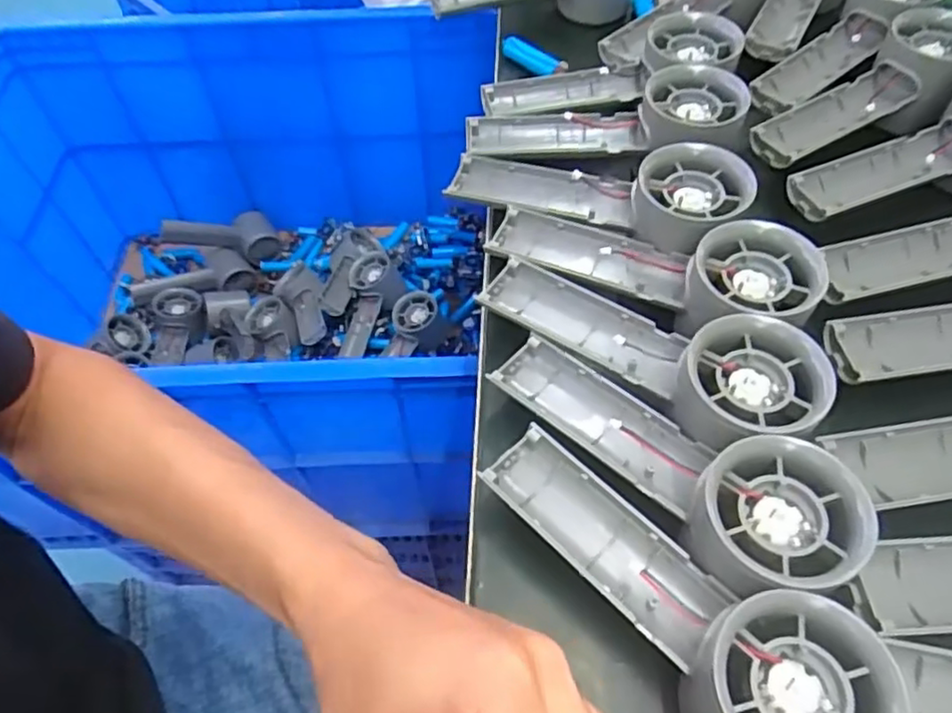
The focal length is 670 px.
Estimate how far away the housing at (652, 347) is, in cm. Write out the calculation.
Opposite edges: (479, 293), (831, 381)
True span ~ 16.6 cm
Span in the image = sqrt((831 - 479)**2 + (381 - 293)**2) = 363 px
Distance = focal length * true span / span in the image = 670 * 16.6 / 363 = 30.6 cm
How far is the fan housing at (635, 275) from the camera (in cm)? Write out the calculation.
Opposite edges: (487, 249), (828, 266)
True span ~ 17.1 cm
Span in the image = sqrt((828 - 487)**2 + (266 - 249)**2) = 341 px
Distance = focal length * true span / span in the image = 670 * 17.1 / 341 = 33.6 cm
